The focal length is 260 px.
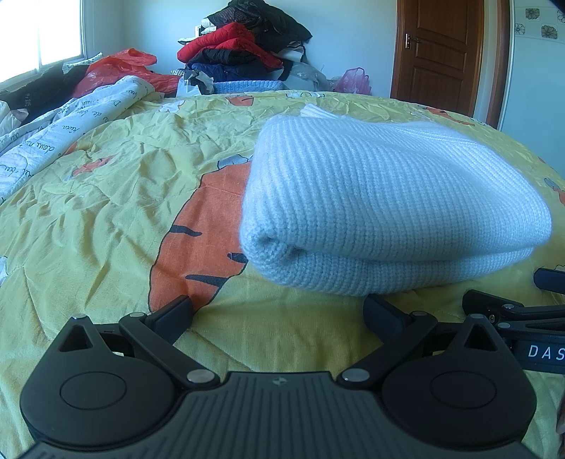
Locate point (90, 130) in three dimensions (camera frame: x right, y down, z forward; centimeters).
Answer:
(-37.3, -20.9, 39.8)

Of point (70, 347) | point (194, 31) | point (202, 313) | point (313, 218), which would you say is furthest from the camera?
point (194, 31)

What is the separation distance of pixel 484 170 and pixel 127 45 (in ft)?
10.30

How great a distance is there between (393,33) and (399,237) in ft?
8.26

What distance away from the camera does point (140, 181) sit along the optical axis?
9.97 inches

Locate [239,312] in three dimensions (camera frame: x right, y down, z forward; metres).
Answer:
(-0.023, 0.044, 0.147)

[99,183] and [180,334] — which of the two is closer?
[180,334]

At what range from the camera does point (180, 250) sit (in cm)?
18.2

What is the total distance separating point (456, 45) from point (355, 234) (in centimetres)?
273.5

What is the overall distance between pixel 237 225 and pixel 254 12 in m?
1.94

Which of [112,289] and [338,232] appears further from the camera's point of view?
[112,289]

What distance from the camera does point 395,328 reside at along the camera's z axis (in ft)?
0.33

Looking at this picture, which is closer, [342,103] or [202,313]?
[202,313]

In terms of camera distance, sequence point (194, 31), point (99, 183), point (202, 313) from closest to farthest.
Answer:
1. point (202, 313)
2. point (99, 183)
3. point (194, 31)

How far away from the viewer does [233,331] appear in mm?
138

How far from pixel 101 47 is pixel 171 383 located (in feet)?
9.62

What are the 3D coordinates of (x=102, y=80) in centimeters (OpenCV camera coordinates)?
(-62.5, -54.9, 66.1)

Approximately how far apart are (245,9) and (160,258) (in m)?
1.99

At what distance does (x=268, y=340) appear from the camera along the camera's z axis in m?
0.13

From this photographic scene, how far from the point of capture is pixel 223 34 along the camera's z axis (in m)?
1.30

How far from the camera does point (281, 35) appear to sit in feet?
5.12

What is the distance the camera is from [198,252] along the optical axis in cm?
18.1

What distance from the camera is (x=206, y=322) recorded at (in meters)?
0.14
